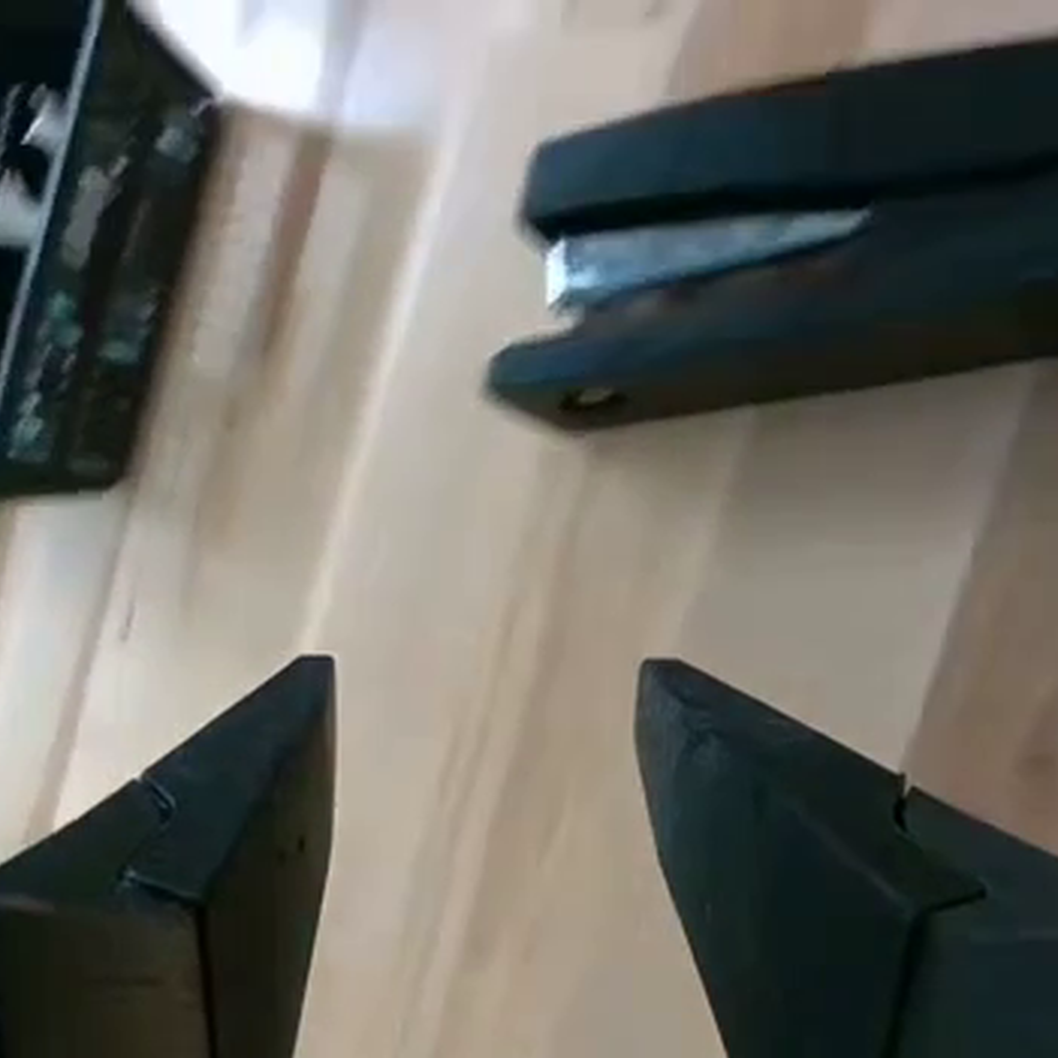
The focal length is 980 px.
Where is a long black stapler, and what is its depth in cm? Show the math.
Pixel: (929, 215)
Endpoints: (865, 67), (917, 379)
Size in the image = sqrt((917 - 865)**2 + (379 - 67)**2) = 316 px
Actual size ~ 5.1 cm
Depth = focal length * actual size / size in the image = 980 * 5.1 / 316 = 15.8 cm
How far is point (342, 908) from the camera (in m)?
0.239
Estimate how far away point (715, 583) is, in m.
0.190
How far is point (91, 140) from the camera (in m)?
0.259
